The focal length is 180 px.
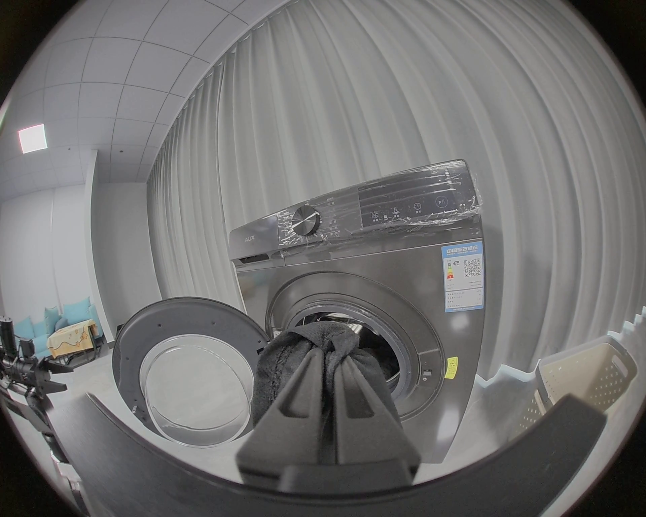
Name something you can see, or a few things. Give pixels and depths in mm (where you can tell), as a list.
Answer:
- black garment (296, 356): 89 mm
- basket (586, 378)

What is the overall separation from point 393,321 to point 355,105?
928mm

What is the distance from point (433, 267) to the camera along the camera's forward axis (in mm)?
249

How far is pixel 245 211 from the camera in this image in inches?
39.40

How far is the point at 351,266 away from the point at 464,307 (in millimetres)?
208

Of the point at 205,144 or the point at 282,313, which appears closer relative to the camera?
the point at 282,313

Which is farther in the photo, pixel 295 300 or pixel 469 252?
pixel 295 300

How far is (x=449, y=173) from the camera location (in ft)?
0.71

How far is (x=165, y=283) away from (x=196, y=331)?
289.9cm

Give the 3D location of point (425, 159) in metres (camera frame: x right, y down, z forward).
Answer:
(0.381, -0.375, 0.547)

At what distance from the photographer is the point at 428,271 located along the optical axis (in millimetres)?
254

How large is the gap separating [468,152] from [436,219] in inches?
22.52

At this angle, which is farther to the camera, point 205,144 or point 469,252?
point 205,144

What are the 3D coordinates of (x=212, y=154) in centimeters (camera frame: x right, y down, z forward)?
(-88.6, -82.1, 111.2)

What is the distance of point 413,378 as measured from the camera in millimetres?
293

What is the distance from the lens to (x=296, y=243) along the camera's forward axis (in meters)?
0.35

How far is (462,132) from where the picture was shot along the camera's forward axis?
1.531 feet

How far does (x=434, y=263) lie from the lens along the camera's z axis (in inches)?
9.71
